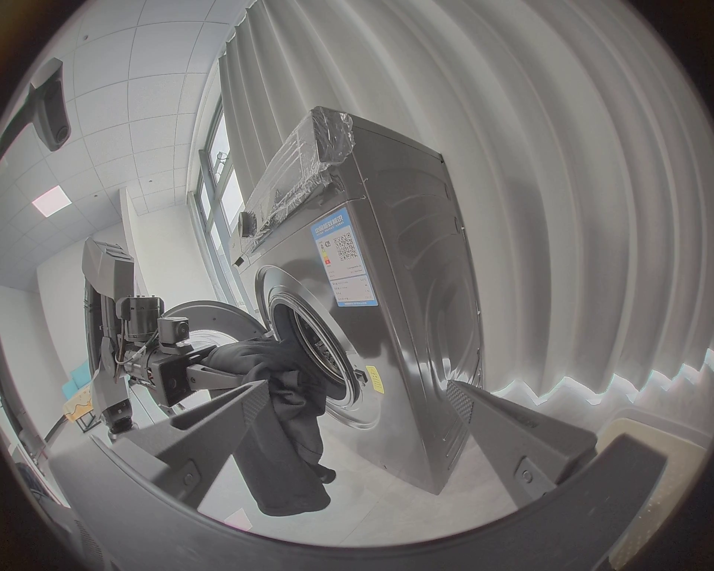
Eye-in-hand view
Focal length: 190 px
(1) Estimate how far from the lens the spot at column 350, row 273 is. Use a full sentence.
Solution: The z-distance from the camera to the spot at column 350, row 273 is 0.216 m.
(2) Quick one: depth of the spot at column 443, row 169? Use a full sentence.
Solution: The distance between the lens and the spot at column 443, row 169 is 0.420 m.
(3) What distance separates the spot at column 329, row 113 from the camera? Use a full sentence.
Solution: In this image, the depth of the spot at column 329, row 113 is roughly 0.171 m.
(4) How far back from the lens is the spot at column 291, row 299? Use a full sentence.
Solution: Seen from the camera, the spot at column 291, row 299 lies at a depth of 0.369 m.
(5) In this picture, how far from the camera is the spot at column 355, row 273? Use a full sentence.
Solution: The camera is separated from the spot at column 355, row 273 by 0.211 m.
(6) How far does the spot at column 444, row 210 lie from the point of view of this shot? Use a full sentence.
Solution: Measured from the camera, the spot at column 444, row 210 is 0.371 m away.
